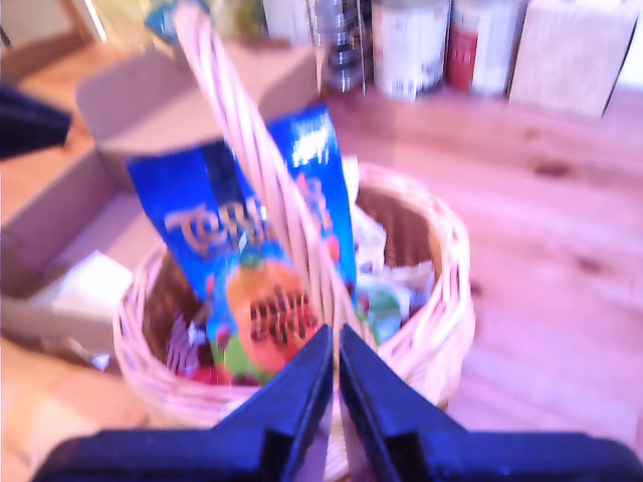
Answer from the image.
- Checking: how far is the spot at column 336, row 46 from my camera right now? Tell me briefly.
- Close to 63.9 cm.
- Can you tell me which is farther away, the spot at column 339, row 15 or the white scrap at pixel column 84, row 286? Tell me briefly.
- The spot at column 339, row 15 is the farther one.
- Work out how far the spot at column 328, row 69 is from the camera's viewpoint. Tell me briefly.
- 66.2 cm, roughly.
